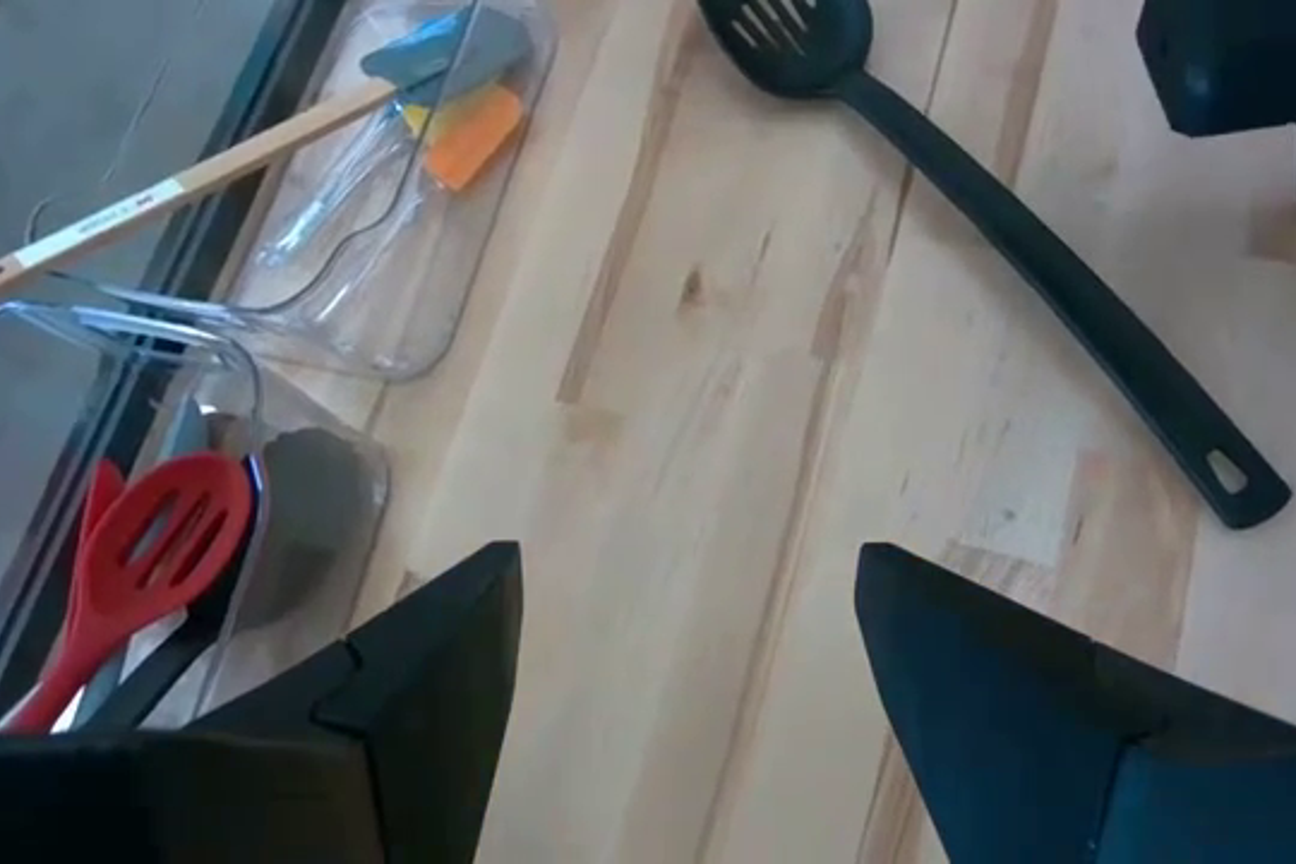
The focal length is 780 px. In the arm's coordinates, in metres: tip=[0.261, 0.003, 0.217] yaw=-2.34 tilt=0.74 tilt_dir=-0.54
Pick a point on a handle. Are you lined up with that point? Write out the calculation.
Handle: pixel (1246, 493)
Going straight down, the gripper lands at: (764, 679)
Gap right in the picture ≈ 0.176 m
Gap up in the picture ≈ 0.059 m
Picture right, in the arm's axes = (cos(yaw), sin(yaw)) = (cos(-2.34), sin(-2.34)) = (-0.696, -0.718)
Picture up, in the arm's axes = (-sin(yaw), cos(yaw)) = (0.718, -0.696)
Move = gap right · picture right + gap up · picture up = 0.176 · (-0.696, -0.718) + 0.059 · (0.718, -0.696) = (-0.080, -0.167) m
Target = tip + move = (0.261, 0.003) + (-0.080, -0.167) = (0.181, -0.164) m
Length of the move = √((-0.080)² + (-0.167)²) = 0.185 m
Lined up (within 0.02 m)? 0.185 ≥ 0.02, so no
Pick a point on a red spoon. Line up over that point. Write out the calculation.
Red spoon: pixel (186, 505)
Going straight down, the gripper lands at: (764, 679)
Gap right in the picture ≈ -0.244 m
Gap up in the picture ≈ 0.073 m
Picture right, in the arm's axes = (cos(yaw), sin(yaw)) = (cos(-2.34), sin(-2.34)) = (-0.696, -0.718)
Picture up, in the arm's axes = (-sin(yaw), cos(yaw)) = (0.718, -0.696)
Move = gap right · picture right + gap up · picture up = -0.244 · (-0.696, -0.718) + 0.073 · (0.718, -0.696) = (0.222, 0.124) m
Target = tip + move = (0.261, 0.003) + (0.222, 0.124) = (0.483, 0.127) m
Length of the move = √(0.222² + 0.124²) = 0.254 m
Lined up before moving (within 0.02 m)? 0.254 ≥ 0.02, so no
